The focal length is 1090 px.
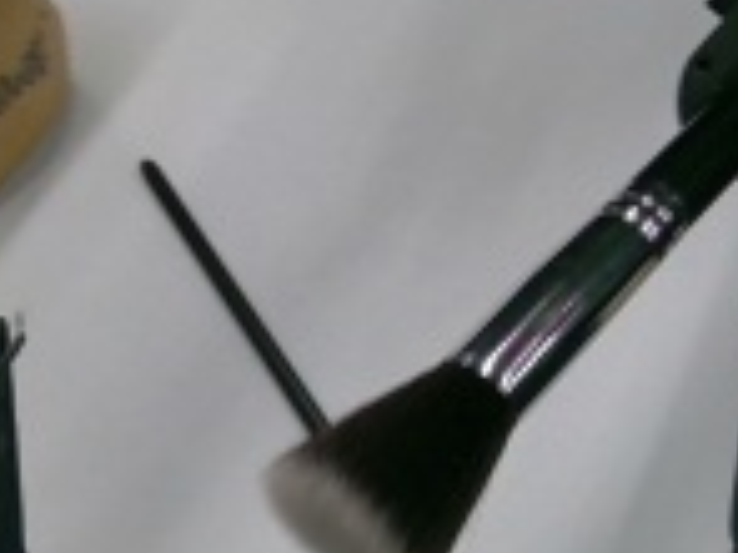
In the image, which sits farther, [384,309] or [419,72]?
[419,72]

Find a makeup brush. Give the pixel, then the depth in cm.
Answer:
(559, 304), 15.6 cm

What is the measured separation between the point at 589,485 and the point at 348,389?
0.065 m

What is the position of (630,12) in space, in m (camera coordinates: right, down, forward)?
(0.084, -0.085, 0.368)

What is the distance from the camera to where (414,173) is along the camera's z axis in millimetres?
327

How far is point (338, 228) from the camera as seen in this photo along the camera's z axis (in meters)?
0.315

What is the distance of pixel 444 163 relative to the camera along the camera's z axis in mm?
330

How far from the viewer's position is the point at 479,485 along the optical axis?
14.4 cm

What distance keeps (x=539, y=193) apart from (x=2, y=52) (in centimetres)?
15.6

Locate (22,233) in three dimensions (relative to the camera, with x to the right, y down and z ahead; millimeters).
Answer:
(-101, -13, 312)

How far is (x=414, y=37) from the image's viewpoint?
0.360 meters

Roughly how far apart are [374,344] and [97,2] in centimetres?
16.3

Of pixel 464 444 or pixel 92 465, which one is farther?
pixel 92 465

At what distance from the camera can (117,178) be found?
32.4 centimetres

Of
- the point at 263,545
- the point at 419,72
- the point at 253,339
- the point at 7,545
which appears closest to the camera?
the point at 7,545

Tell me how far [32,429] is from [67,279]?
48 millimetres

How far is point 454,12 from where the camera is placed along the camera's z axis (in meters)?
0.367

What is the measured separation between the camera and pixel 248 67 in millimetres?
351
